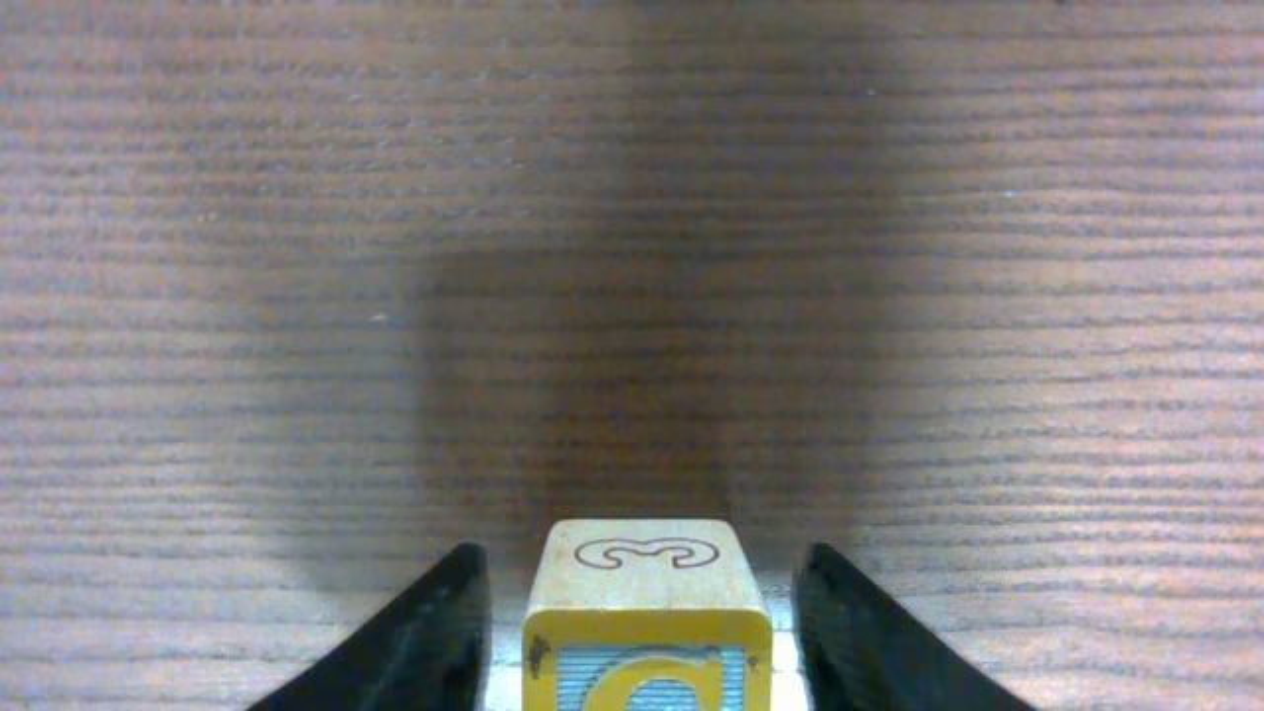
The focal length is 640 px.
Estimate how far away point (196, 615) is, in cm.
10.5
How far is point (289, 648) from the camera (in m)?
0.106
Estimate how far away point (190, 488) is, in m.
0.103
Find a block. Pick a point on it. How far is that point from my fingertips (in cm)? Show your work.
Where the fingertips would meet: at (629, 584), depth ~ 9.5 cm
Block: at (646, 632), depth ~ 7.4 cm
Ahead = object depth - fingertip depth = 7.4 - 9.5 = -2.1 cm
Right of the fingertips ~ 0.2 cm
Down from the fingertips ~ -0.2 cm
Total distance = sqrt(ahead**2 + right**2 + down**2) = sqrt((-2.1)**2 + 0.2**2 + (-0.2)**2) = 2.1 cm
